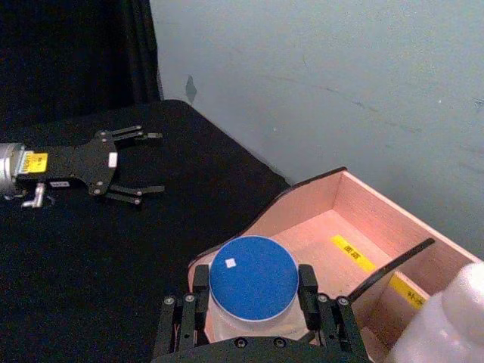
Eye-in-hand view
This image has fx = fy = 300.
**What's the round blue lid at pixel (x=252, y=279)'s width?**
about 46 millimetres

**Is the thin dark divider at pixel (x=395, y=262) nearer the camera than the round blue lid at pixel (x=252, y=279), or is it the reverse?**
the round blue lid

**Please give distance of the round blue lid at pixel (x=252, y=279) from the thin dark divider at pixel (x=395, y=262).**
about 138 millimetres

